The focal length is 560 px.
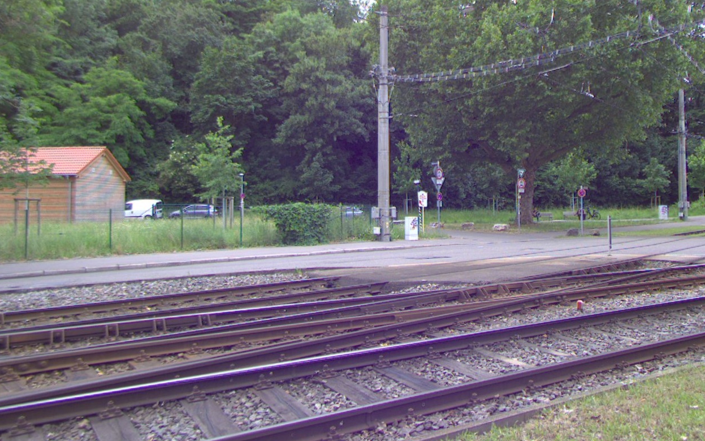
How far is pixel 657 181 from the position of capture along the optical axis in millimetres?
52786

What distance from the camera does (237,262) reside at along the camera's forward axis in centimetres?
1565

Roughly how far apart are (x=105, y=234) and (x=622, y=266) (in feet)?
59.7

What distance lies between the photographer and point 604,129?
3583 cm

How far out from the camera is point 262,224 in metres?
24.8

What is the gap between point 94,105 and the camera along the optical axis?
4935 centimetres

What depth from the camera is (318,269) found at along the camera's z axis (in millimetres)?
13141

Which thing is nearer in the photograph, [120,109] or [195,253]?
[195,253]

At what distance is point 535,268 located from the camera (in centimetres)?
1264

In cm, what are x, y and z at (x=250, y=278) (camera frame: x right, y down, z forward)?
(-218, 120, 1227)

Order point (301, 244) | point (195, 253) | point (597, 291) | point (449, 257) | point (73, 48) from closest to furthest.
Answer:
point (597, 291) → point (449, 257) → point (195, 253) → point (301, 244) → point (73, 48)

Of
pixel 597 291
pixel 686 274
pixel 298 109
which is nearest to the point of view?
pixel 597 291

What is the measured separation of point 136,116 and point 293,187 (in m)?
16.2

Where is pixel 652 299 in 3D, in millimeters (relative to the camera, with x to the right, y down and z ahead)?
(4691, 1195, 8524)

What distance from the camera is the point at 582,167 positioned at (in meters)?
51.5

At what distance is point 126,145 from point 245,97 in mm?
12462

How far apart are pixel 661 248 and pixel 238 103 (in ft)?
136

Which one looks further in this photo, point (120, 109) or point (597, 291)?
point (120, 109)

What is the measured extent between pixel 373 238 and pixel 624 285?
50.1 feet

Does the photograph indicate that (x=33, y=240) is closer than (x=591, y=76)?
Yes

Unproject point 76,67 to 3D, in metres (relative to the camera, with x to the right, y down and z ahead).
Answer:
(-27.50, -14.70, 56.70)

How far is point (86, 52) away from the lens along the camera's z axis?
188ft

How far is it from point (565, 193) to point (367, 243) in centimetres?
4380
